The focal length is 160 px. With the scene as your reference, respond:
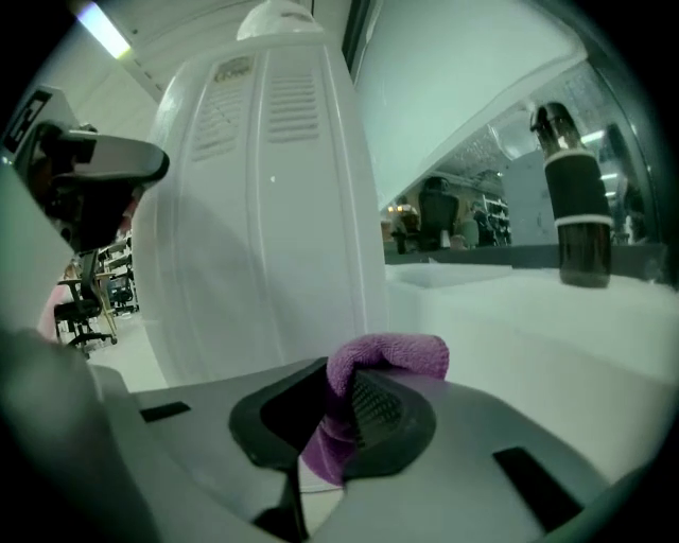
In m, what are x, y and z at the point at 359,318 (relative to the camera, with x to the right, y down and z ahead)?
(0.018, 0.037, 0.140)

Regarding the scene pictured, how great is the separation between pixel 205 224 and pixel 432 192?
1755 mm

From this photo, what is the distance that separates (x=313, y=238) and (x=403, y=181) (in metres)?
0.81

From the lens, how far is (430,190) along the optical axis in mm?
1325

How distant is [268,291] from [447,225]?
172.7 centimetres

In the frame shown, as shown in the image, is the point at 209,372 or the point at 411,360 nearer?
the point at 411,360

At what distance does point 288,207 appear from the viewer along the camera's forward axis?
0.12 m

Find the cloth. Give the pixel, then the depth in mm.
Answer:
(390, 353), 85 mm

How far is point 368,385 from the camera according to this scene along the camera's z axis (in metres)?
0.07

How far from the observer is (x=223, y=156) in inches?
4.30

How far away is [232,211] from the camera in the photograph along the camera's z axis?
0.383 ft

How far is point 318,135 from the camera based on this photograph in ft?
0.40

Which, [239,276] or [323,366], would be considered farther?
[239,276]

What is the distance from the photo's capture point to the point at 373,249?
13.7cm

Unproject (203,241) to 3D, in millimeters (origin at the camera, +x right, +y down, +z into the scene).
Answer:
(-119, -32, 115)

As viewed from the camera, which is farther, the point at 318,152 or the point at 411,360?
the point at 318,152

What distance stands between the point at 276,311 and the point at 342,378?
0.07 metres

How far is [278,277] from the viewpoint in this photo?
12.4 centimetres
